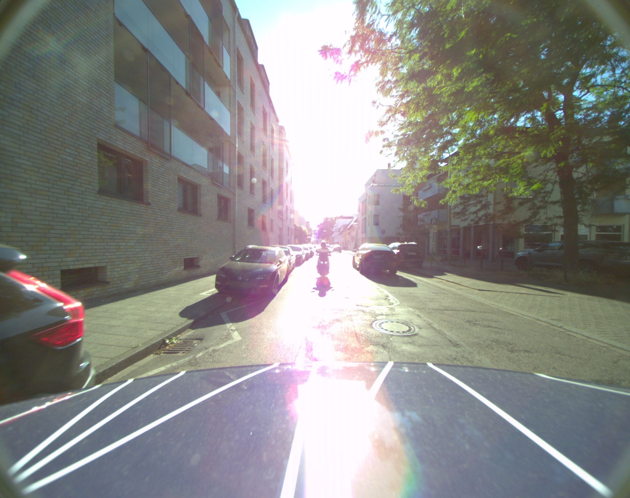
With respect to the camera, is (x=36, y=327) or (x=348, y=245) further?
(x=348, y=245)

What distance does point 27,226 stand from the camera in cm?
398

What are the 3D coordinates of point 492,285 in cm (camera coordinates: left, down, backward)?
(-758, 147, -953)

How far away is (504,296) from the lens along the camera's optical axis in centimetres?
755

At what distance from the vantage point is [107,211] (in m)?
5.36

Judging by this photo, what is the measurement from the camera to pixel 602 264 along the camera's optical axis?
8.79m

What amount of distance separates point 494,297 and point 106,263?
1143cm

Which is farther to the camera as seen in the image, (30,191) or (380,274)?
(380,274)

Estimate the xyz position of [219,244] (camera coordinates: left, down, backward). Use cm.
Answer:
(464, -34, -1057)

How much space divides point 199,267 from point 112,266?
3606mm

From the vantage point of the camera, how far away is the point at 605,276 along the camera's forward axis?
8.65m

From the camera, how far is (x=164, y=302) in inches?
234

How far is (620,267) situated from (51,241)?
57.2 feet

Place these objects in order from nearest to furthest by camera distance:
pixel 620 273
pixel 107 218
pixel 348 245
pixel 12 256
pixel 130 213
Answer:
pixel 12 256 < pixel 107 218 < pixel 130 213 < pixel 620 273 < pixel 348 245

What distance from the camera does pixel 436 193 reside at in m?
22.3

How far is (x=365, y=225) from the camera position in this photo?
3616cm

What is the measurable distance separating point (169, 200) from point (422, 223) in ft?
76.5

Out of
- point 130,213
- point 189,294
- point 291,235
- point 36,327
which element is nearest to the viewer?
point 36,327

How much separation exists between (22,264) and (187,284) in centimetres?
431

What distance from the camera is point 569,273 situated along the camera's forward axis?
348 inches

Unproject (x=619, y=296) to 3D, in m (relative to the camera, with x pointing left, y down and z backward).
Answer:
(-10.21, 1.51, -7.44)

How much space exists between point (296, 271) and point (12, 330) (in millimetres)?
12422

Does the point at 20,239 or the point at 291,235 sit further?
the point at 291,235
